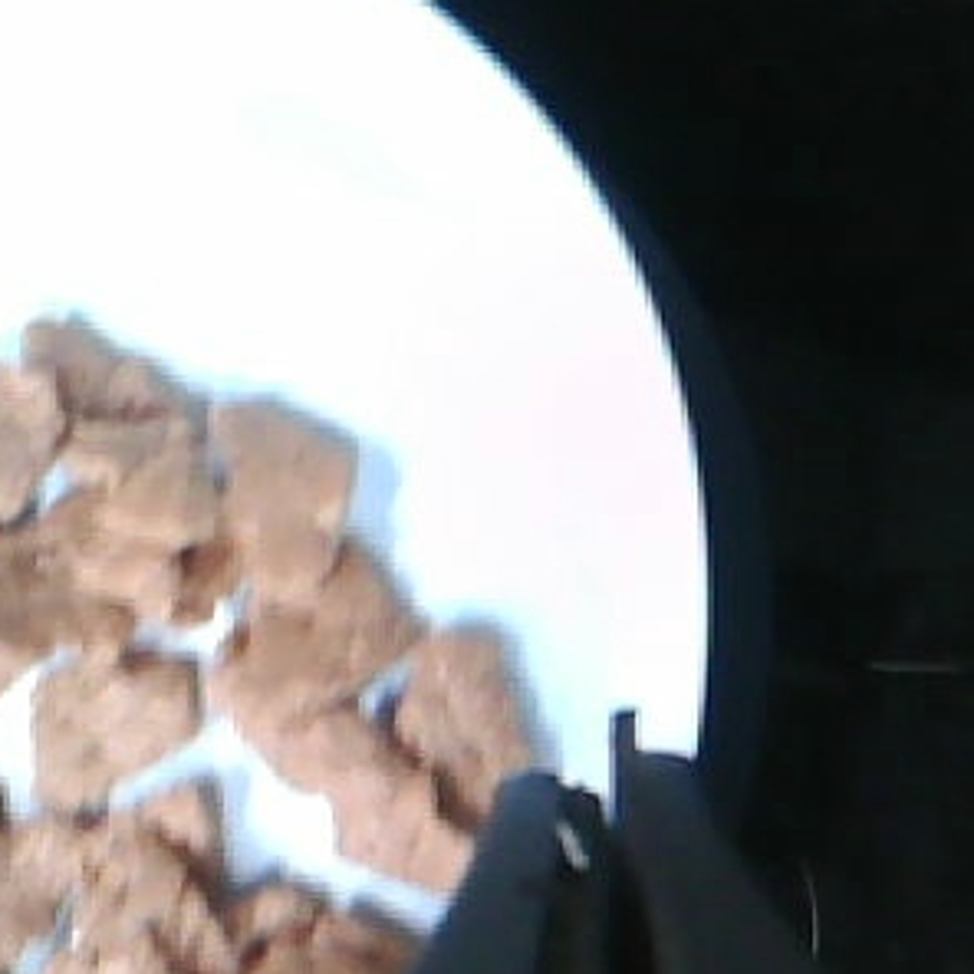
the meat est. width (centimeters): 1.6
depth of the plate (centimeters): 21.5
